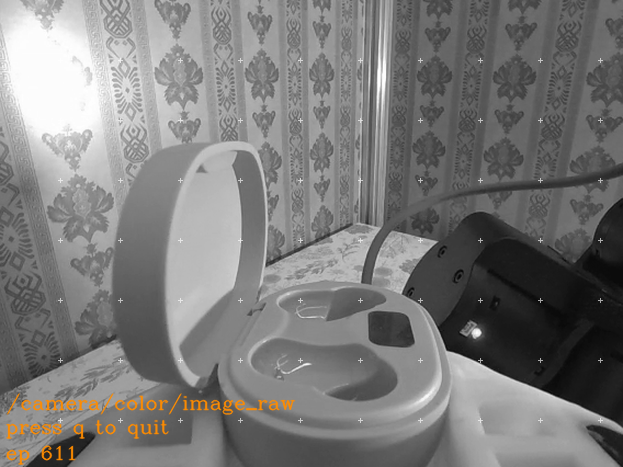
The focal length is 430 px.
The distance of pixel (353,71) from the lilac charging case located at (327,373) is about 31.5 inches.
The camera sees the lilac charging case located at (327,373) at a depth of 2.9 inches.
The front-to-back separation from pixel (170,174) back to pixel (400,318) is 1.0 inches.
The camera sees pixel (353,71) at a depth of 31.5 inches.
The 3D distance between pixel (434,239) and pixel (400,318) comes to 31.9 inches.
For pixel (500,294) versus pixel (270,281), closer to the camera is pixel (500,294).
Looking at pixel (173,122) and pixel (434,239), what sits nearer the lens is pixel (173,122).
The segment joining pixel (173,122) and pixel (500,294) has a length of 18.5 inches.
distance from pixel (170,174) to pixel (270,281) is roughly 23.6 inches
